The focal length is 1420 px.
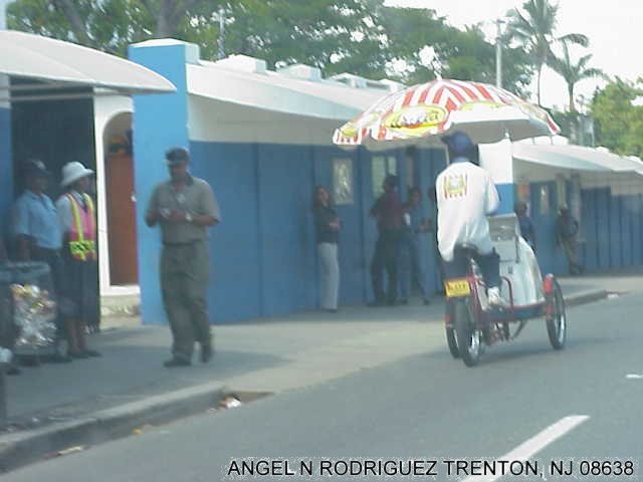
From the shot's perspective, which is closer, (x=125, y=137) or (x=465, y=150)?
(x=465, y=150)

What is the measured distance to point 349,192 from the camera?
70.5 ft

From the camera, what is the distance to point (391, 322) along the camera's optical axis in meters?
17.9

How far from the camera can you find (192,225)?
1275cm

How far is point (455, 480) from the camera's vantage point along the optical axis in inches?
312

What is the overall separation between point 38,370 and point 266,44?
3584 cm

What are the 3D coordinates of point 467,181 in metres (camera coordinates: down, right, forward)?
(-0.53, 1.31, 12.67)

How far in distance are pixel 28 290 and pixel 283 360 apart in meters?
4.35

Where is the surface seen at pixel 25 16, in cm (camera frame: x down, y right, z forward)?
(-462, -608, 2917)

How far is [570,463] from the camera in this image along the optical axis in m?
8.27

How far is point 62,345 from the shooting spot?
14.0 m

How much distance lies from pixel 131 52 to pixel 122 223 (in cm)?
407

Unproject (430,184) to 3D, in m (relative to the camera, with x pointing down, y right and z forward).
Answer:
(-0.98, 1.89, 24.61)

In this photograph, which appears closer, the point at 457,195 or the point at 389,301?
the point at 457,195

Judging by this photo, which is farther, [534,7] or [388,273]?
[534,7]

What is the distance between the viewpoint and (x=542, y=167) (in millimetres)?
32719

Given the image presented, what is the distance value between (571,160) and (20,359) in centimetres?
2148

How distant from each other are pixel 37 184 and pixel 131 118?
24.4ft

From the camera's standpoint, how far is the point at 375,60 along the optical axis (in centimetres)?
4978

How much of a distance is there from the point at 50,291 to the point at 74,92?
5.24 metres

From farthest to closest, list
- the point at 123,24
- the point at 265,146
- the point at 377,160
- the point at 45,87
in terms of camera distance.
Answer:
the point at 123,24 > the point at 377,160 > the point at 265,146 > the point at 45,87

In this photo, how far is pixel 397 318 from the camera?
1850cm

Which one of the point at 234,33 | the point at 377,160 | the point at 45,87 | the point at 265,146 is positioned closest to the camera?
the point at 45,87
